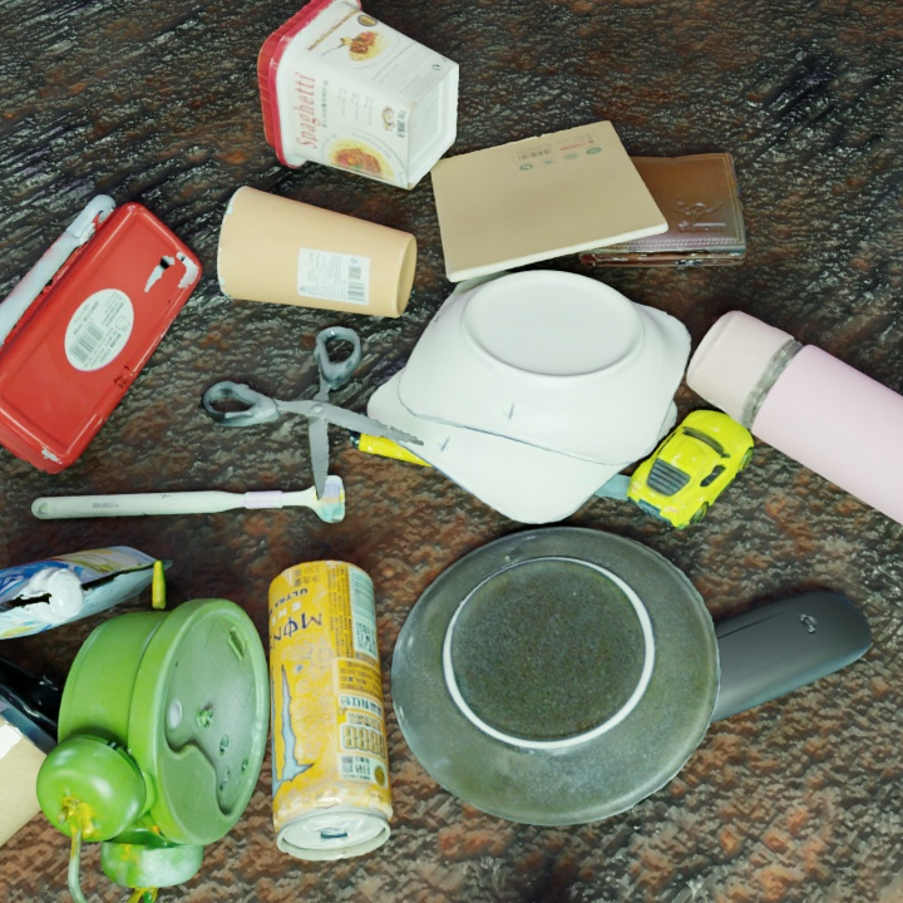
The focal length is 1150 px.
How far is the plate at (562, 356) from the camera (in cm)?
70.9
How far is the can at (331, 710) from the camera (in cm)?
59.5
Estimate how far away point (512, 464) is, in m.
0.711
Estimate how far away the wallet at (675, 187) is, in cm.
85.6
